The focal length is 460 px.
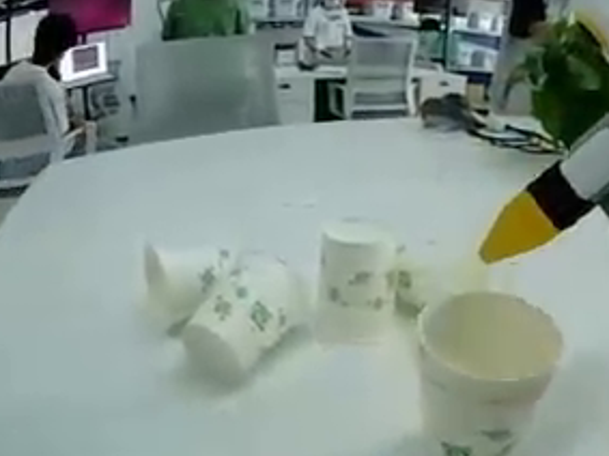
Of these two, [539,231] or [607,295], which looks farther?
[607,295]

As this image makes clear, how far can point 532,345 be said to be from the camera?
8.06 inches

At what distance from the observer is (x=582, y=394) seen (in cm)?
27.0

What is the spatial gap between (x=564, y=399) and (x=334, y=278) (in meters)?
0.198

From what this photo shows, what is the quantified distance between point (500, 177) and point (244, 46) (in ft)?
3.092

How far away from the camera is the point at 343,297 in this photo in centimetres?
35.5

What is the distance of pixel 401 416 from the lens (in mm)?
281

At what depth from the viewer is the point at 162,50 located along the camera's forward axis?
1282mm

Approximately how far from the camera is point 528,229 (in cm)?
20.1

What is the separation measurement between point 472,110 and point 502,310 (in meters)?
1.057

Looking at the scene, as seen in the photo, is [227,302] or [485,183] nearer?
[227,302]

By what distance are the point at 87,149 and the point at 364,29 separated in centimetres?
351.7

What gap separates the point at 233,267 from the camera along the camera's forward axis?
0.381 m

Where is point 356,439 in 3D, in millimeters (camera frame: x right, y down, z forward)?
(27, 134, 267)

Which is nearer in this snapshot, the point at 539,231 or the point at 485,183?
the point at 539,231

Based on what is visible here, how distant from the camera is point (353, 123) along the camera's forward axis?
1211mm

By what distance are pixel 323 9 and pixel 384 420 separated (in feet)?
12.965

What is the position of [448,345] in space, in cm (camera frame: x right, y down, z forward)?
(7.4, 6.1, 22.2)

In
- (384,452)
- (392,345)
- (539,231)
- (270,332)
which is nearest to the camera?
(539,231)

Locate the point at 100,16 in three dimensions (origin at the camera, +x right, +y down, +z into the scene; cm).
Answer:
(-135.4, -127.0, 239.0)

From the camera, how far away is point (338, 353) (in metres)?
0.348

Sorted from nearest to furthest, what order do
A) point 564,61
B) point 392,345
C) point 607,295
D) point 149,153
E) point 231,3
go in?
1. point 392,345
2. point 607,295
3. point 564,61
4. point 149,153
5. point 231,3

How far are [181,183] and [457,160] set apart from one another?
1.742ft
